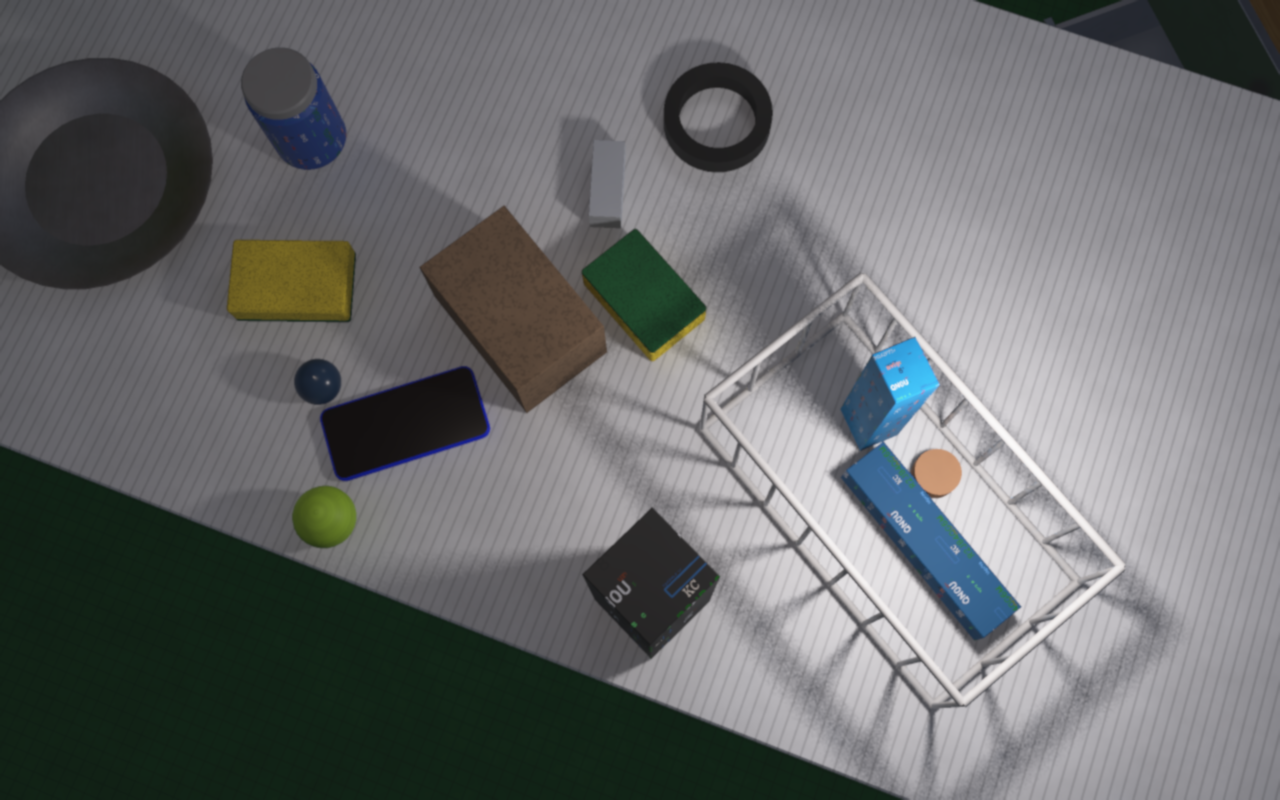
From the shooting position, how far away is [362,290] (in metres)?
1.26

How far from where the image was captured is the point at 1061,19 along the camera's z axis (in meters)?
2.04

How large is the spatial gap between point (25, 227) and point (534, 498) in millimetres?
568

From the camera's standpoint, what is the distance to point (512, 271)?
1172 millimetres

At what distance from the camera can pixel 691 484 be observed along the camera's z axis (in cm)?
121.0

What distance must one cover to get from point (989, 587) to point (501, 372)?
47.1 cm

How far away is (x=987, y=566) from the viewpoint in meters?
1.15

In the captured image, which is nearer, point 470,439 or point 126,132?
point 470,439

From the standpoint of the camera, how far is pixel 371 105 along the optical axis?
130.7 centimetres

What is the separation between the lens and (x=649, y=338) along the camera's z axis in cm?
120.7

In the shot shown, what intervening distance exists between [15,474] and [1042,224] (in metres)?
1.46

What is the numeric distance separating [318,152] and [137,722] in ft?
3.12

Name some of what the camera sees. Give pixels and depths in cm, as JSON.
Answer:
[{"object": "block", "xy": [607, 184], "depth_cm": 125.2}, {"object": "sponge", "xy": [644, 294], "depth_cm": 121.8}]

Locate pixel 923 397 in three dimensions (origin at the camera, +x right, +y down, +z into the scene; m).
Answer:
(0.232, -0.002, 1.065)

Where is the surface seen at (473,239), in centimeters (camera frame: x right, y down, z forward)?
(-15.1, -14.5, 118.0)

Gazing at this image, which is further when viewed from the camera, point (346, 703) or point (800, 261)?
point (346, 703)

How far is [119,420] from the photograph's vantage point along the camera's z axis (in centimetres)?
123.2
